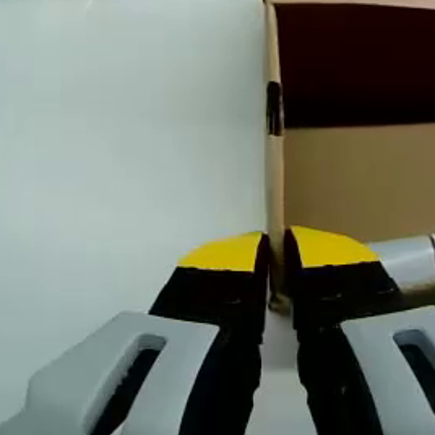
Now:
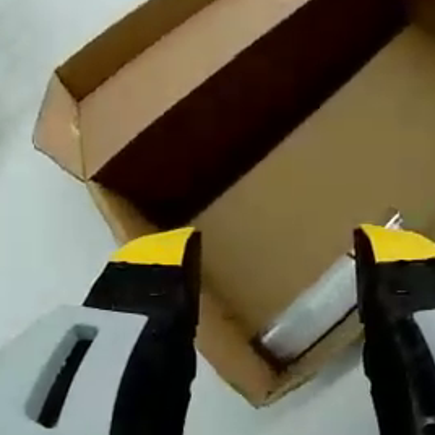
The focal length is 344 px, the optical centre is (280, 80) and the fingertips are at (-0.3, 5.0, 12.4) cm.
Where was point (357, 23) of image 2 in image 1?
out of view
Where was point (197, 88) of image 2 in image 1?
[386, 6]
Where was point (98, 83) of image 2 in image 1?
out of view
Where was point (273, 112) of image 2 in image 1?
[422, 93]
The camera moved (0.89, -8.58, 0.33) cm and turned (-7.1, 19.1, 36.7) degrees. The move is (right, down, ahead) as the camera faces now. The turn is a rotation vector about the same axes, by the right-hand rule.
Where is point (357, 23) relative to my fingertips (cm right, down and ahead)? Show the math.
Same point in image 1: out of view, so can't triangulate
Estimated depth ≈ 27.5 cm
Right of the camera ≈ 6.4 cm
Down from the camera ≈ -4.6 cm
Offset = (right, down, depth) - fingertips = (6.4, -4.6, 27.5) - (-0.3, 5.0, 12.4) = (6.7, -9.6, 15.1) cm
Is that point where the fingertips would close? no
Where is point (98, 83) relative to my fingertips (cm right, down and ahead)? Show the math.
Same point in image 1: out of view, so can't triangulate
Estimated depth ≈ 29.7 cm
Right of the camera ≈ -17.5 cm
Down from the camera ≈ 0.3 cm
Offset = (right, down, depth) - fingertips = (-17.5, 0.3, 29.7) - (-0.3, 5.0, 12.4) = (-17.2, -4.7, 17.3) cm
Is that point where the fingertips would close? no
